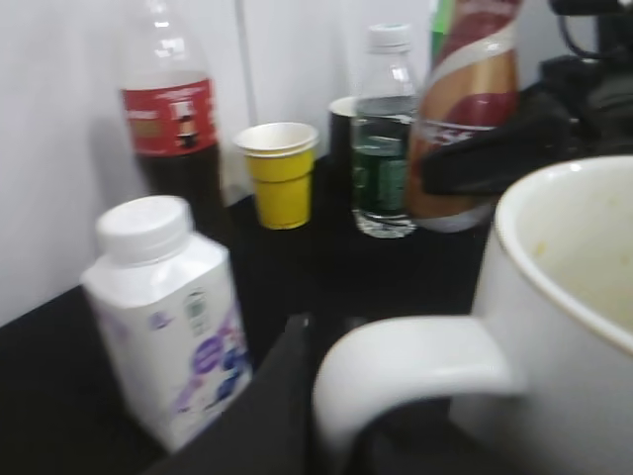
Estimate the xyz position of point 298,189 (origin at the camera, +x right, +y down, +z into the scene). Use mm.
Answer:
(-17, -29, 448)

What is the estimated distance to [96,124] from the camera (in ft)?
1.25

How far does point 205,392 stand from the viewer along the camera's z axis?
25.5 cm

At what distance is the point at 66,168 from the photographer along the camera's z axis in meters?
0.37

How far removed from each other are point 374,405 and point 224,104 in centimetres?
44.8

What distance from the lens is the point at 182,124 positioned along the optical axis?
324 millimetres

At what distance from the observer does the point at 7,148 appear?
335 millimetres

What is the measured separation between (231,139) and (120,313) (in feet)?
1.00

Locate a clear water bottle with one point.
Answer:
(387,129)

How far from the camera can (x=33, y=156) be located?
349mm

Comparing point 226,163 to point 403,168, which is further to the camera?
point 226,163

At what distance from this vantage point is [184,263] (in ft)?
0.77

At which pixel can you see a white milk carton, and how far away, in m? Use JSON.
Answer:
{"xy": [168, 317], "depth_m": 0.228}

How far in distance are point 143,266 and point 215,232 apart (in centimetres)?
14.7

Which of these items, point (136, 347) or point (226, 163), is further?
point (226, 163)

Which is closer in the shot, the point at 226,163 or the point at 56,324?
the point at 56,324

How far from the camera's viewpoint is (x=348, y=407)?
2.76 inches

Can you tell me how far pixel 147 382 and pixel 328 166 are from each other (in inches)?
13.75

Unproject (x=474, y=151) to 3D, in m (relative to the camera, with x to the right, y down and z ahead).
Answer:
(0.065, -0.028, 0.202)
